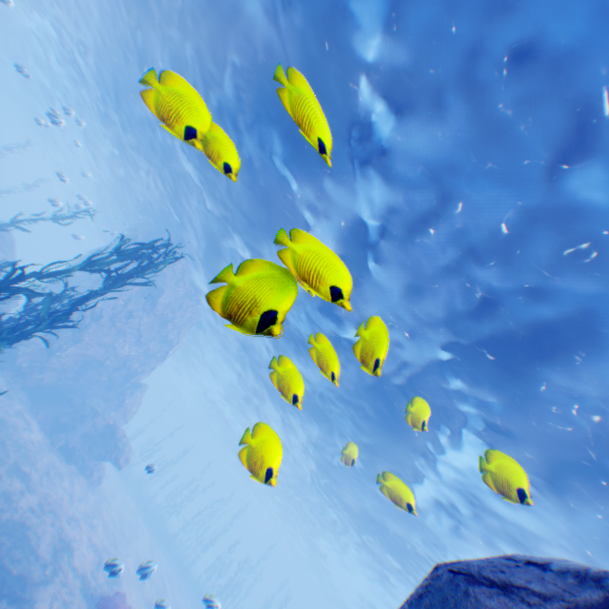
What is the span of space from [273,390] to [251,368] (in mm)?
2783

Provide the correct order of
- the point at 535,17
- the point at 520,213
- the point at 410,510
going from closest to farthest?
the point at 410,510, the point at 535,17, the point at 520,213

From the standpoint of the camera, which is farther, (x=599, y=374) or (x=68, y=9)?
(x=68, y=9)

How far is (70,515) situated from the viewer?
46.2ft

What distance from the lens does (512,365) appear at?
8.94 meters

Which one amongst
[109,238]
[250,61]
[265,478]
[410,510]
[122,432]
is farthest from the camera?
[109,238]

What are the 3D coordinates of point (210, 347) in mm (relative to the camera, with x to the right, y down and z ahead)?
(-9749, 4503, 31672)

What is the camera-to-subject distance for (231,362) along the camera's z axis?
28.7 m

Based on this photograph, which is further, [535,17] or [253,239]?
[253,239]

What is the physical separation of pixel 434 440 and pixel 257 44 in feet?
53.6

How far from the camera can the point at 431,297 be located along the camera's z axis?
9820mm

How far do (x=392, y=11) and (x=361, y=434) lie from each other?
1757 centimetres

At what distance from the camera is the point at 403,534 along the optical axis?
1944 cm

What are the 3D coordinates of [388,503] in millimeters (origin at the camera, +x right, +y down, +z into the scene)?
(5246, 12419, 18969)

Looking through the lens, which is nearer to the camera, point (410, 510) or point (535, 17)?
point (410, 510)

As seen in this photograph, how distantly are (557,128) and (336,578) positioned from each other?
5238 centimetres

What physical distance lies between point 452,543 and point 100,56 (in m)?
34.4

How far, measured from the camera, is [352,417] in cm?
1714

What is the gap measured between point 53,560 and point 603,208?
735 inches

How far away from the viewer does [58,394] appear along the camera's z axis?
2058 cm

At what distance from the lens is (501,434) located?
10352 mm

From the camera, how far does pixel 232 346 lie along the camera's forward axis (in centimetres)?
2644

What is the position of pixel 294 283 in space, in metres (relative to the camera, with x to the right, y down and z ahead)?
(-0.06, -0.13, 1.83)
